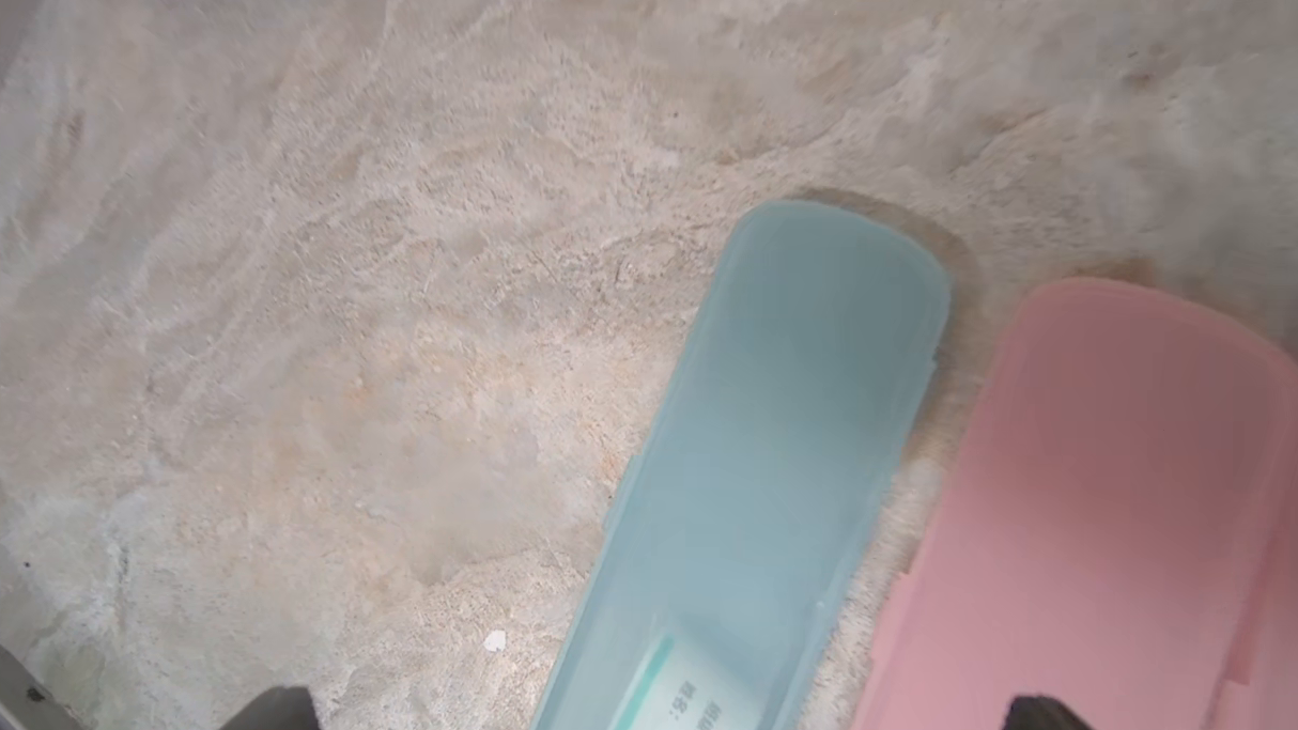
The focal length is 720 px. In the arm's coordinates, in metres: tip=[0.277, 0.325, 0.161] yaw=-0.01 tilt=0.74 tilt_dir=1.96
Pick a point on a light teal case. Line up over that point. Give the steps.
Light teal case: pixel (760, 474)
Spot straight below the gripper: (813, 582)
Error right in the image ≈ -0.016 m
Error up in the image ≈ 0.032 m
Image right, in the arm's axes = (cos(yaw), sin(yaw)) = (cos(-0.01), sin(-0.01)) = (1.000, -0.010)
Image up, in the arm's axes = (-sin(yaw), cos(yaw)) = (0.010, 1.000)
Move = error right * image right + error up * image up = -0.016 * (1.000, -0.010) + 0.032 * (0.010, 1.000) = (-0.016, 0.032) m
New position = tip + move = (0.277, 0.325) + (-0.016, 0.032) = (0.261, 0.357) m
Length of the move = sqrt((-0.016)^2 + 0.032^2) = 0.036 m
Lined up already (within 0.02 m)? 0.036 >= 0.02, so no
